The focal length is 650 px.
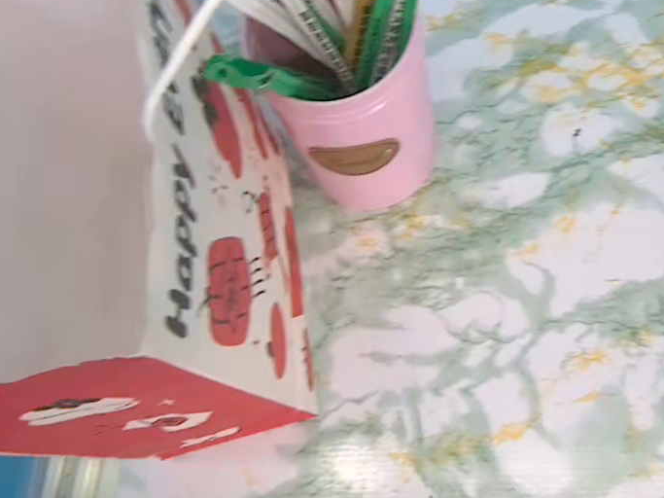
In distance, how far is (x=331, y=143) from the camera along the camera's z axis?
15.56 inches

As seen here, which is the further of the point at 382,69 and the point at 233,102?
the point at 382,69

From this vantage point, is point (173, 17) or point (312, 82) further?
point (312, 82)

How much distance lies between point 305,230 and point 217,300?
0.755 feet

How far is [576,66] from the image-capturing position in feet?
1.625

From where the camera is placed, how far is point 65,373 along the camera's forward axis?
9.06 inches

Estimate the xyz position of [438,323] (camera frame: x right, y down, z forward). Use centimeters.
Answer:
(8.0, 4.8, 46.6)

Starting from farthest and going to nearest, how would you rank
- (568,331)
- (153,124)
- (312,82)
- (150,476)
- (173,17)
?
(150,476) → (568,331) → (312,82) → (173,17) → (153,124)

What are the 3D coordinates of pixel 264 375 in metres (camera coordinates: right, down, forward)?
(-0.029, 0.057, 0.346)

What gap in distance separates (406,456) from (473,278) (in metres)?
0.122

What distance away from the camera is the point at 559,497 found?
418 mm

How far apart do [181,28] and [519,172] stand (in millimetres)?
273

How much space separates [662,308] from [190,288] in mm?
335

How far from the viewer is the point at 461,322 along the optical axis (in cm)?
46.2

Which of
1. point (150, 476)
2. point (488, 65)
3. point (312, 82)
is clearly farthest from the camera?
point (488, 65)

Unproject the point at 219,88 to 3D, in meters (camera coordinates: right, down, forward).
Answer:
(-0.054, -0.079, 0.347)

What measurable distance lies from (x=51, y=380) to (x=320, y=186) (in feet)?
0.901

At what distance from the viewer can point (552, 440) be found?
428mm

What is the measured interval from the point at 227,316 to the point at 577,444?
10.27 inches

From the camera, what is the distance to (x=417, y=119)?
0.420m

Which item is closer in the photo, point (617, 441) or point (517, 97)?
point (617, 441)

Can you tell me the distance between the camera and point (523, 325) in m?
0.452

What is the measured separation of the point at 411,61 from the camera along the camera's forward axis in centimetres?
36.3
